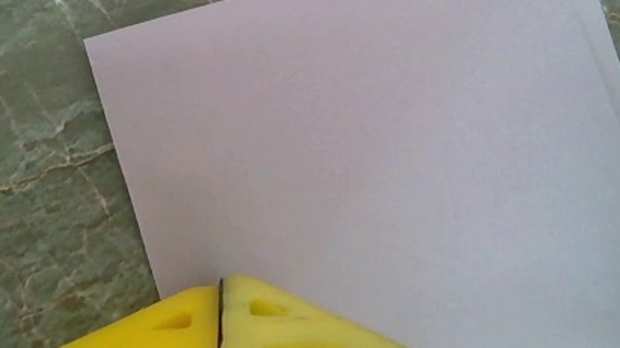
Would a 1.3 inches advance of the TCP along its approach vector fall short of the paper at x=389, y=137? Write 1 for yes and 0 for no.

0

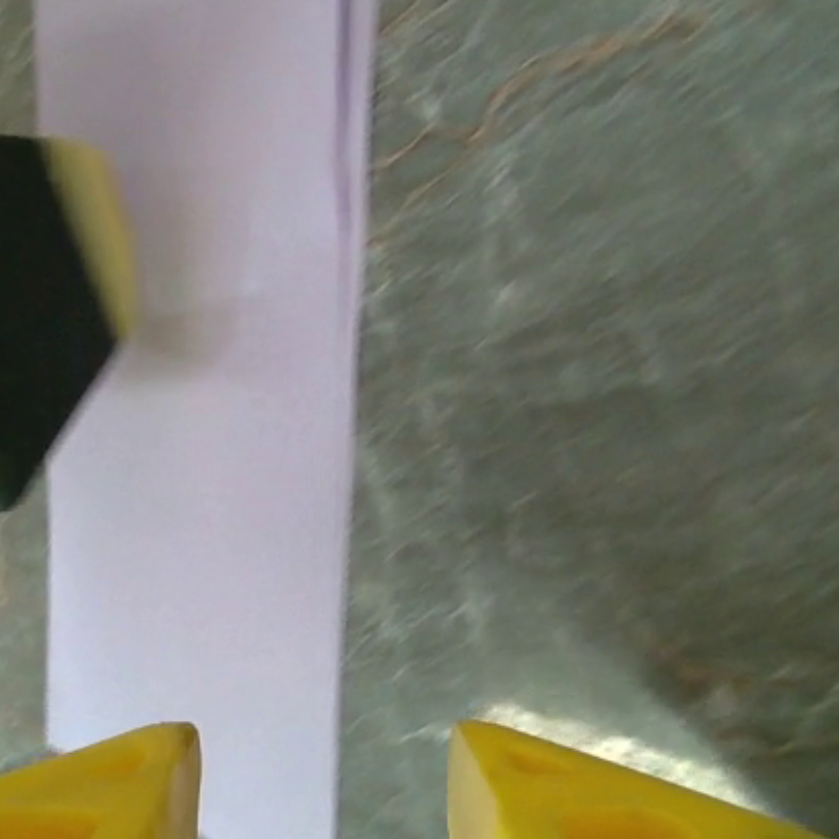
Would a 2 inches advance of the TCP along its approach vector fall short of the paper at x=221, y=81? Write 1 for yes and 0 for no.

1

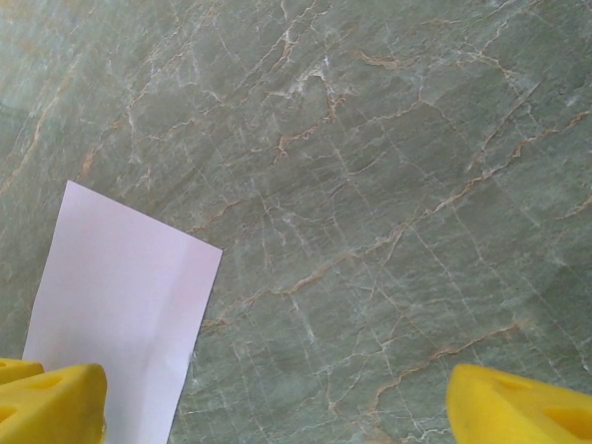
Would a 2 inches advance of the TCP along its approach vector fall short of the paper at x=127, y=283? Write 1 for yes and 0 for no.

1

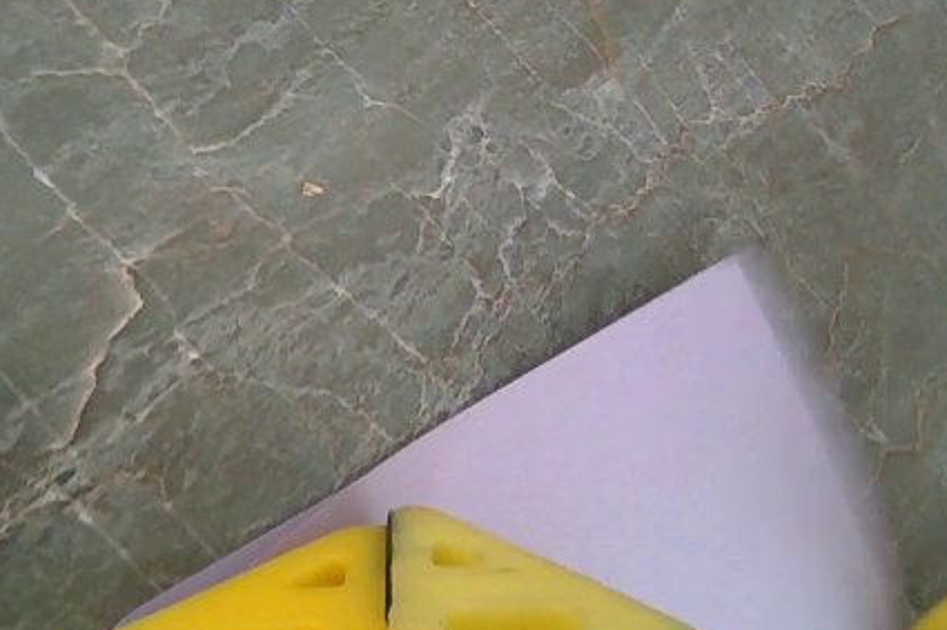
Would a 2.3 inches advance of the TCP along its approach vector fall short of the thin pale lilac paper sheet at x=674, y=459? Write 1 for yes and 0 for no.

0

